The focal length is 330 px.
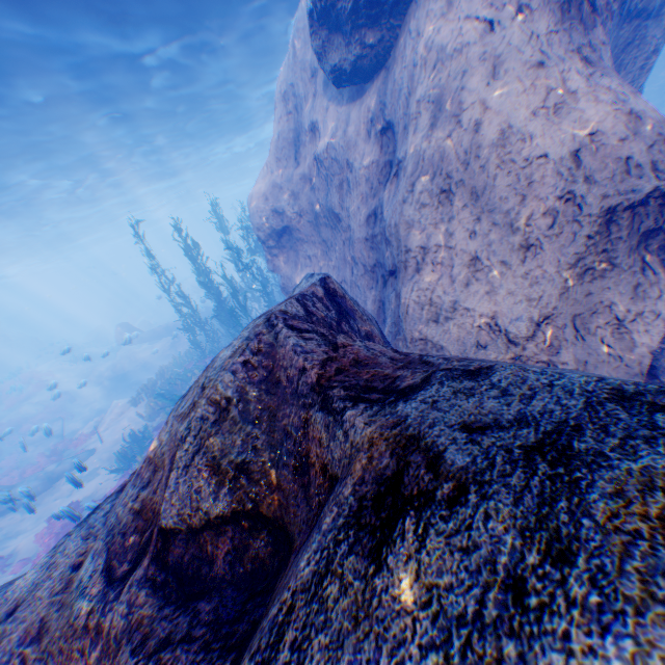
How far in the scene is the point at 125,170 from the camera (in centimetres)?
2258

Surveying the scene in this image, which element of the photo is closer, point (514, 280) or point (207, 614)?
point (207, 614)

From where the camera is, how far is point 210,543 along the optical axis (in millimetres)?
2285

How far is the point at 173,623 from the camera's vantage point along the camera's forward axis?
6.64 feet

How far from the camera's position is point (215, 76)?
14953 mm

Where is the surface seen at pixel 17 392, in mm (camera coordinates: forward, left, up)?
(26250, 24896, -4717)

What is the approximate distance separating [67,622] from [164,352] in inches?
1074

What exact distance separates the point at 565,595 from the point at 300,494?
163 cm

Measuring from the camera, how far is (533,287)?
4.38 meters

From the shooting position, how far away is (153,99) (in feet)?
47.9

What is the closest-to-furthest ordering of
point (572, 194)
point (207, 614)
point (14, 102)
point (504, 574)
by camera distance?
point (504, 574) → point (207, 614) → point (572, 194) → point (14, 102)

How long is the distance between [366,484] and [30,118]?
58.1ft

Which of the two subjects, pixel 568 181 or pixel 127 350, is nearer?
pixel 568 181

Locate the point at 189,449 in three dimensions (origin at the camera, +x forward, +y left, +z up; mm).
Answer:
(2391, 1027, -840)

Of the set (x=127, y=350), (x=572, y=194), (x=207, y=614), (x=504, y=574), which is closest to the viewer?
(x=504, y=574)

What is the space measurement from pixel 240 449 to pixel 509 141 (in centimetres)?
491

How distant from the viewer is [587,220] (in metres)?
4.09

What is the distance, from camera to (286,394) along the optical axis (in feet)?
8.23

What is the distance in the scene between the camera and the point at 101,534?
298cm

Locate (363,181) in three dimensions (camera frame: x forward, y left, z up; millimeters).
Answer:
(7402, -682, 3366)

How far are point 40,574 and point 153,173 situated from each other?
29.6 m

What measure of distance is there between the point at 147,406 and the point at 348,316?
1601 centimetres

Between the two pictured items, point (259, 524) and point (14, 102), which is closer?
point (259, 524)
